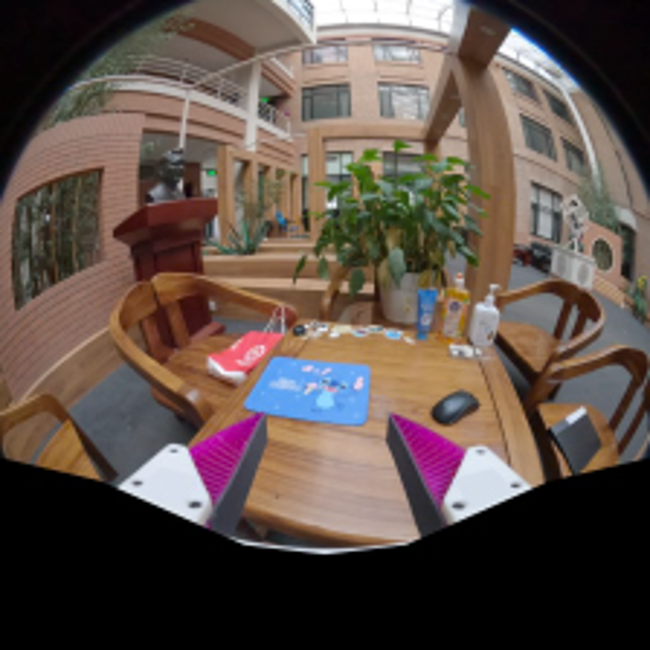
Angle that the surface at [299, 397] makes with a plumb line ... 89 degrees
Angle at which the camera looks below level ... 26 degrees
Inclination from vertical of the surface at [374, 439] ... 90 degrees
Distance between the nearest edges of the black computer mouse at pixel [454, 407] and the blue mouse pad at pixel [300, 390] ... 137 millimeters
